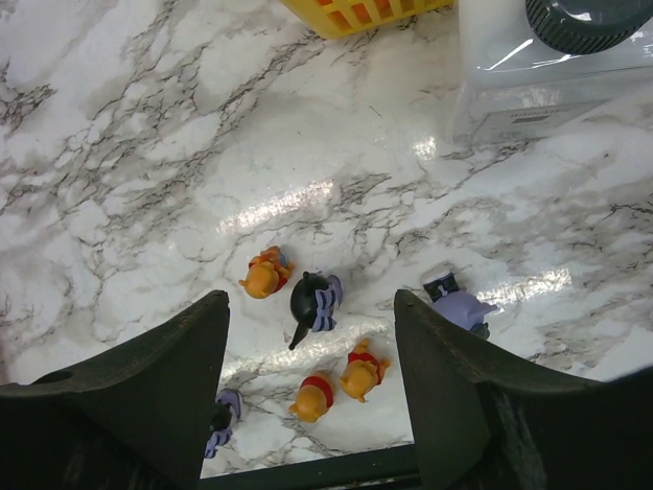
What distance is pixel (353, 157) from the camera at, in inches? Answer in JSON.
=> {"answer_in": 12.3}
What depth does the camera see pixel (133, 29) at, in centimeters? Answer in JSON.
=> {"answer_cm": 34.2}
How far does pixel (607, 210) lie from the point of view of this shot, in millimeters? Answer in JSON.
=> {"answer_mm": 277}
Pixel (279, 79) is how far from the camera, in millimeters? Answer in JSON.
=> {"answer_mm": 318}
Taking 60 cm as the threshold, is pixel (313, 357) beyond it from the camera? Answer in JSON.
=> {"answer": false}
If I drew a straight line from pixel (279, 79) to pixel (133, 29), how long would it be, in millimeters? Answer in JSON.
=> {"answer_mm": 138}
